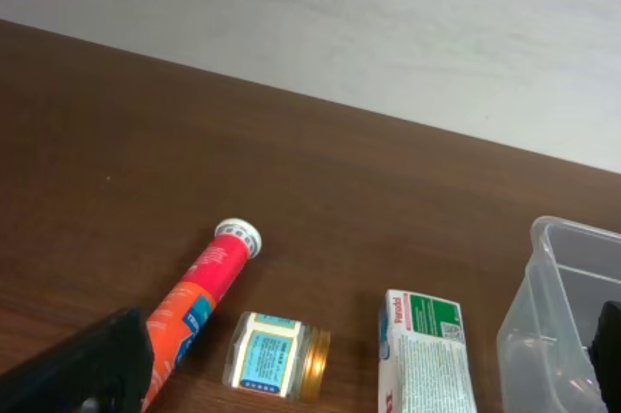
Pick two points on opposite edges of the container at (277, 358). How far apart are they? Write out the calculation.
True size ≈ 5.2 cm
Opposite edges: (228, 347), (325, 366)
Size in pixels = √((325 - 228)² + (366 - 347)²) = 99 px
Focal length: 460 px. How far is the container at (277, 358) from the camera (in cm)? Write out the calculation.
Depth = focal length · true size / size in pixels = 460 · 5.2 / 99 = 24.2 cm
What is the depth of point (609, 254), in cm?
28.7
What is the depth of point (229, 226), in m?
0.317
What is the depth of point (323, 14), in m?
0.570
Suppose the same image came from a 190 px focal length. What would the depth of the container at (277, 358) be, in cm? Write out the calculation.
Depth = focal length · true size / size in pixels = 190 · 5.2 / 99 = 10.0 cm
